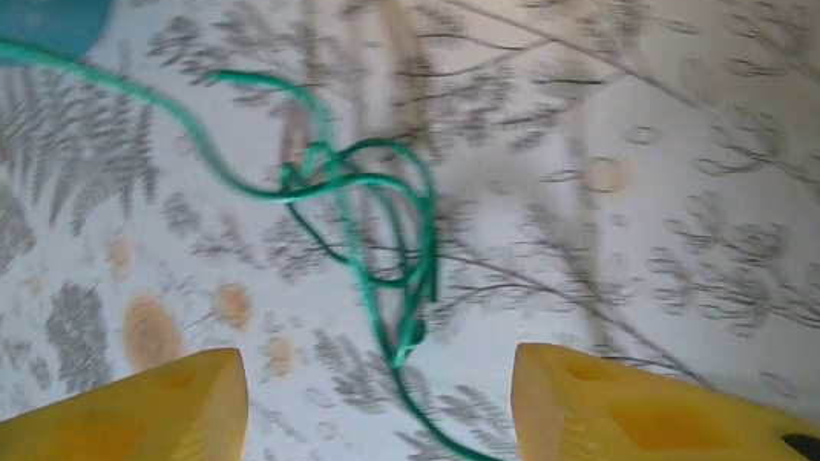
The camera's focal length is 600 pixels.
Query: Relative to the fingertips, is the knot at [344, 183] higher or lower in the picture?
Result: Higher
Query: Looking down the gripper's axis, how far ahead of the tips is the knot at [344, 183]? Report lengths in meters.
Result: 0.101 meters
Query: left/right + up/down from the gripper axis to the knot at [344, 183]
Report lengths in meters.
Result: Left by 0.009 meters, down by 0.020 meters
